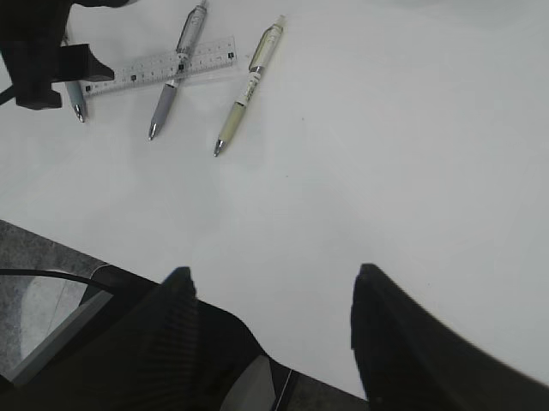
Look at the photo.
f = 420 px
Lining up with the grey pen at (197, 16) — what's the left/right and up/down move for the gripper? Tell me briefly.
Go 2.5 inches left and 2.2 inches up.

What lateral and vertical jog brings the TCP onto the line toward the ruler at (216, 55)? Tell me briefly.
I'd say 1.9 inches left and 0.9 inches up.

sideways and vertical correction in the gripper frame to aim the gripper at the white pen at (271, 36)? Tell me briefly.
Shift 0.2 inches right and 1.6 inches up.

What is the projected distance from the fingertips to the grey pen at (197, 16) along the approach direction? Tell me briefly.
13.5 inches in the pointing direction.

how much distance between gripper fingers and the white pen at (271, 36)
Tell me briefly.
Roughly 12.8 inches.

